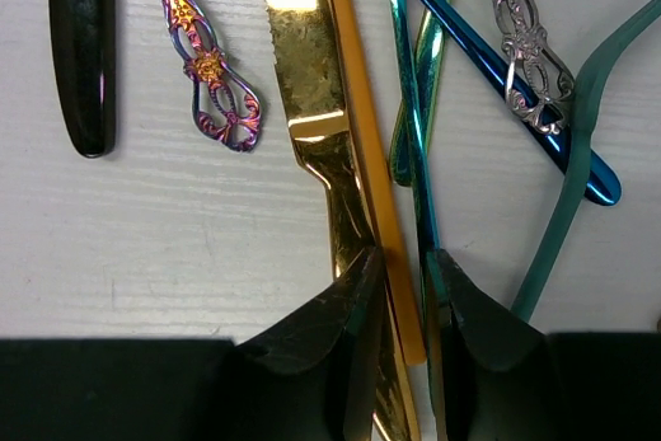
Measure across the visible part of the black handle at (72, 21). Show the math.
Real span ≈ 1.8 cm
Endpoints: (50, 22), (115, 21)
Span in pixels = √((115 − 50)² + (22 − 21)²) = 65 px
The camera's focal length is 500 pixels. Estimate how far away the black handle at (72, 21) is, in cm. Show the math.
Depth = focal length × real span ÷ span in pixels = 500 × 1.8 ÷ 65 = 13.8 cm
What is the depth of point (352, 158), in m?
0.146
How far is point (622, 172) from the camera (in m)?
0.152
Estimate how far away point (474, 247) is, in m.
0.156
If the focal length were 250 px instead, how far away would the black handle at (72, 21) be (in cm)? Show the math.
Depth = focal length × real span ÷ span in pixels = 250 × 1.8 ÷ 65 = 6.9 cm
